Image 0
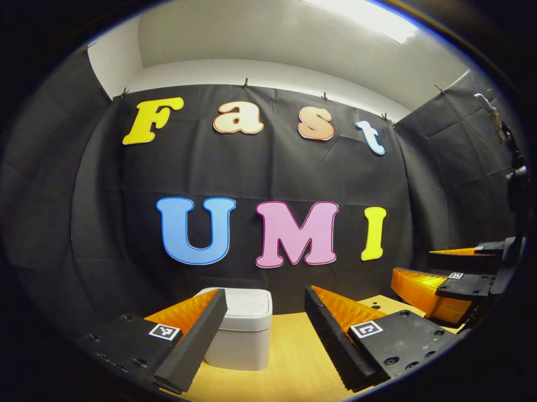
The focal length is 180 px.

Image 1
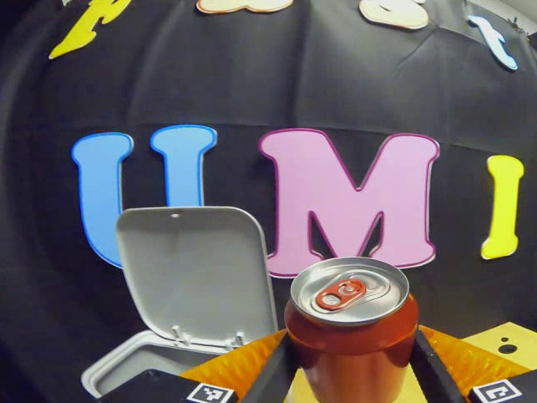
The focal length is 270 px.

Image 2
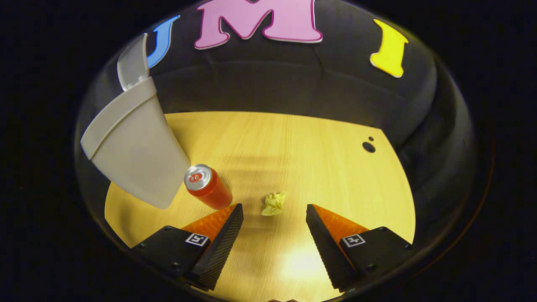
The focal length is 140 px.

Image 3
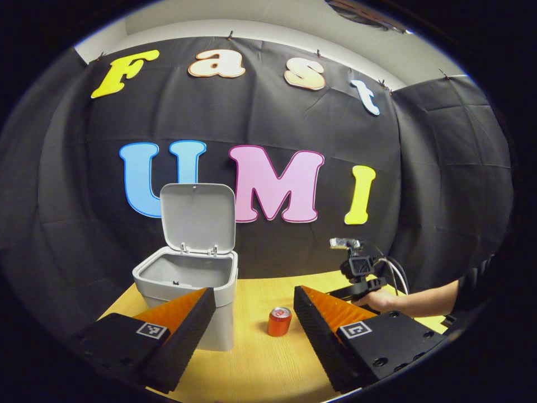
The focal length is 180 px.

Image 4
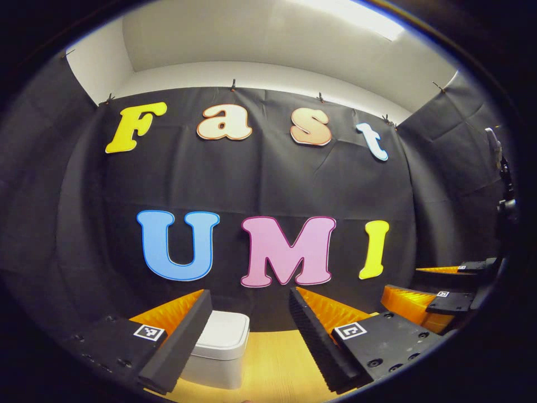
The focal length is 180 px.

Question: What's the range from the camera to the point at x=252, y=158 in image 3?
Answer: 60.4 cm

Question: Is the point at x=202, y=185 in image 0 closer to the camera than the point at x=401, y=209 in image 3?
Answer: yes

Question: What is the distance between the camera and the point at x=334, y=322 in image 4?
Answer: 7.4 cm

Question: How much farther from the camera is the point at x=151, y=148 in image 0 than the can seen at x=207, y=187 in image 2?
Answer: 47.9 cm

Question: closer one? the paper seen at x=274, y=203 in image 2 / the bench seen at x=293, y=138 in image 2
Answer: the paper

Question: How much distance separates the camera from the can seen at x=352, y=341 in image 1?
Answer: 8.7 cm

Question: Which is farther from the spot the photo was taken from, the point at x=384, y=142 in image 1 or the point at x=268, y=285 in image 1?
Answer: the point at x=384, y=142 in image 1

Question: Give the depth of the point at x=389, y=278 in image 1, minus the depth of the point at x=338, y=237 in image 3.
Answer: -67.4 cm

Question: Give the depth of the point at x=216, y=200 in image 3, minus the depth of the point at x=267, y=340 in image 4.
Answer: -14.1 cm

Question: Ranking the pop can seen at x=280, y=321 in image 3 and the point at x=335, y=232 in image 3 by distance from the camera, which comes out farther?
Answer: the point at x=335, y=232 in image 3

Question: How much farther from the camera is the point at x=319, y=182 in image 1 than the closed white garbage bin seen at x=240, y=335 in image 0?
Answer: 19.4 cm

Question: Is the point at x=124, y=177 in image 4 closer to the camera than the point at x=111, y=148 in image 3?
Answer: no

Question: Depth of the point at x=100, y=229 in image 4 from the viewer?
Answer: 51.5 cm

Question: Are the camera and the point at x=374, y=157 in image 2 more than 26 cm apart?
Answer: yes

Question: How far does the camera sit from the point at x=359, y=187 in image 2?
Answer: 30.1 cm

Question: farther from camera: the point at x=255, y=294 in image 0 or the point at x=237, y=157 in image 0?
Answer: the point at x=237, y=157 in image 0

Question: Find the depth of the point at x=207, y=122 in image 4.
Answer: 66.0 cm

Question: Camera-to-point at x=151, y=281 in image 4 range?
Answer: 55.0 cm

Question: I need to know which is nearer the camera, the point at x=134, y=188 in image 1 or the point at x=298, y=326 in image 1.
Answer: the point at x=298, y=326 in image 1

